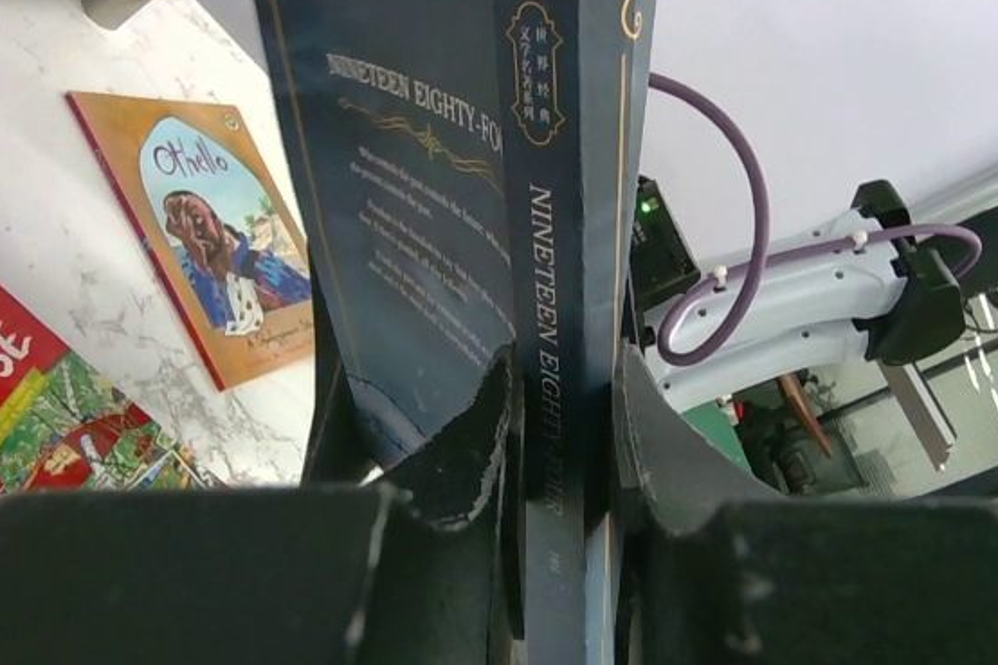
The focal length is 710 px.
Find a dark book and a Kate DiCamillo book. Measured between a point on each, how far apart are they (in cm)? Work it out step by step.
Dark book: at (456, 8), depth ≈ 11.0 cm
Kate DiCamillo book: at (188, 175), depth ≈ 45.8 cm
Difference across the image ≈ 23.8 cm
Depth difference = 45.8 − 11.0 = 34.8 cm
Distance = √(difference across the image² + depth difference²) = √(23.8² + 34.8²) = 42.2 cm
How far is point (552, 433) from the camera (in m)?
0.12
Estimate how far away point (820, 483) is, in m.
3.54
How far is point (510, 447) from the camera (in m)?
0.09
